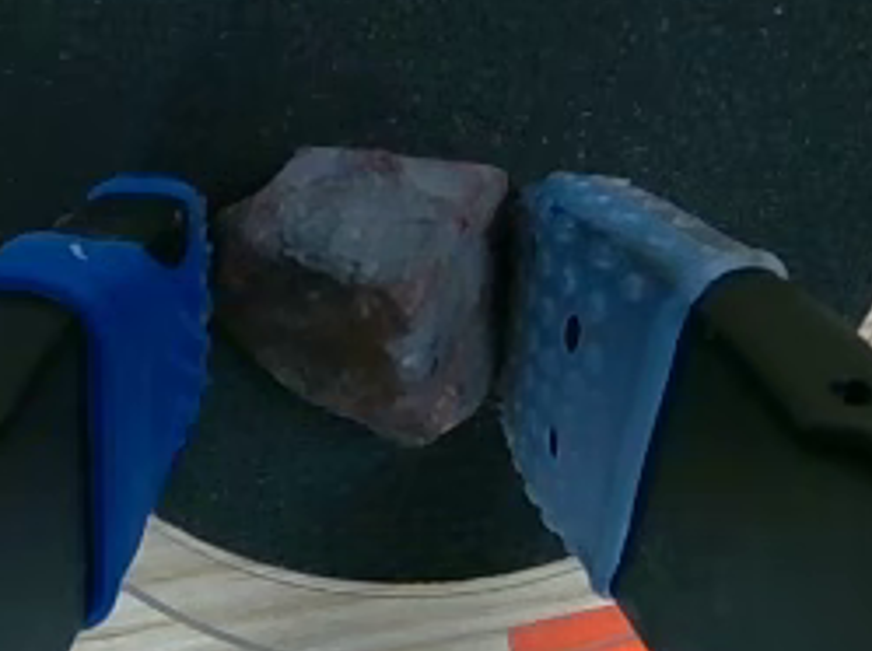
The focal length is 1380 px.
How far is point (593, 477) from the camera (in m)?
0.129
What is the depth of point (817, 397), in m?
0.100
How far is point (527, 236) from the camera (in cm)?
13.0
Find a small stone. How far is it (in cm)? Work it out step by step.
Location: (355, 278)
Opposite edges: (214, 285), (490, 303)
Apparent span = sqrt((490 - 214)^2 + (303 - 285)^2) = 277 px
Real span: about 2.8 cm
Depth = focal length * real span / apparent span = 1380 * 2.8 / 277 = 13.9 cm
